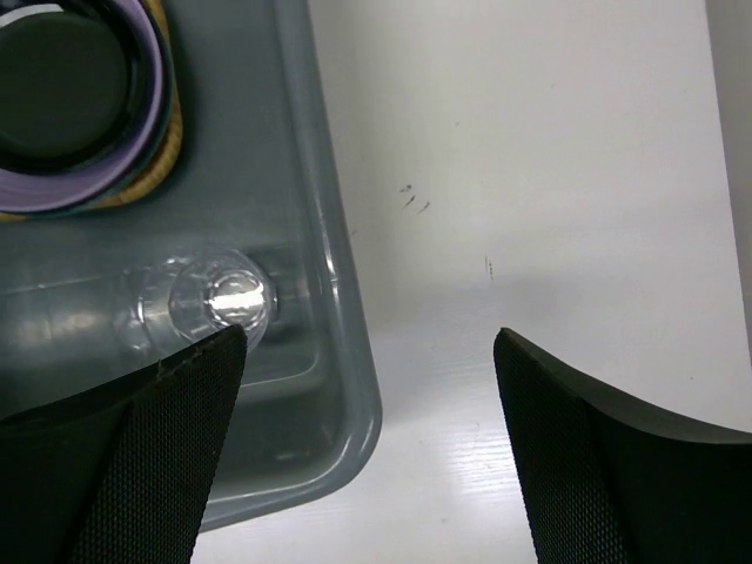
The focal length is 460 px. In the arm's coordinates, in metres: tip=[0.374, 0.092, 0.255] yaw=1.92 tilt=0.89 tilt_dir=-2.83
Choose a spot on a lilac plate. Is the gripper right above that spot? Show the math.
Lilac plate: pixel (25, 193)
Spot straight below the gripper: (367, 316)
Offset right in the picture ≈ -0.247 m
Offset up in the picture ≈ 0.082 m
Picture right, in the arm's axes = (cos(yaw), sin(yaw)) = (cos(1.92), sin(1.92)) = (-0.342, 0.940)
Picture up, in the arm's axes = (-sin(yaw), cos(yaw)) = (-0.940, -0.342)
Move = offset right × picture right + offset up × picture up = -0.247 × (-0.342, 0.940) + 0.082 × (-0.940, -0.342) = (0.007, -0.260) m
Goal = tip + move = (0.374, 0.092) + (0.007, -0.260) = (0.381, -0.168) m
Distance to move = √(0.007² + (-0.260)²) = 0.260 m
Lined up (within 0.02 m)? 0.260 ≥ 0.02, so no
